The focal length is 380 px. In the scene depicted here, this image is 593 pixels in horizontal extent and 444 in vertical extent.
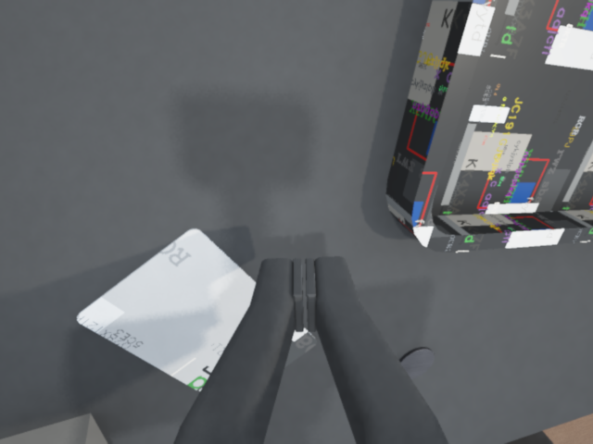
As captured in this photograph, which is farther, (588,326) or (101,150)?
(588,326)

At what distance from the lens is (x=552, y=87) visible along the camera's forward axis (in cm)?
14.3

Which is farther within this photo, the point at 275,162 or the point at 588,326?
the point at 588,326

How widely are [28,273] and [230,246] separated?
0.063 metres

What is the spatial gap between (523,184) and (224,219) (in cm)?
12.8

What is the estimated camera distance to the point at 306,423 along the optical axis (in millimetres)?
209

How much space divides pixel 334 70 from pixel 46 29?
77mm

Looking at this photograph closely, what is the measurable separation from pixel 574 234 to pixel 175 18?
7.02 inches

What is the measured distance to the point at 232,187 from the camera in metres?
0.128

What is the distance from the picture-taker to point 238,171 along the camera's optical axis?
0.126 metres

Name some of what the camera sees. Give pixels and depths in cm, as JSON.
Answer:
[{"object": "tray", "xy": [548, 124], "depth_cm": 15.2}, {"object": "card", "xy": [181, 309], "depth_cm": 14.5}, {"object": "coin", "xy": [417, 361], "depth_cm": 20.8}]

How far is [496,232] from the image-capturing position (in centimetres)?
15.1

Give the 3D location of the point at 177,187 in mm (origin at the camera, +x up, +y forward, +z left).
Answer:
(11, 122, 38)

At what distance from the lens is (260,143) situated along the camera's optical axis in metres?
0.123

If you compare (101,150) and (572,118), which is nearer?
(101,150)

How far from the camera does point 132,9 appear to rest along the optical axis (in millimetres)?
96

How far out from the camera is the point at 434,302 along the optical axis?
0.191 meters

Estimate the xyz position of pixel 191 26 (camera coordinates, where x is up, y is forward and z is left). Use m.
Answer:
(0.052, 0.102, 0.028)
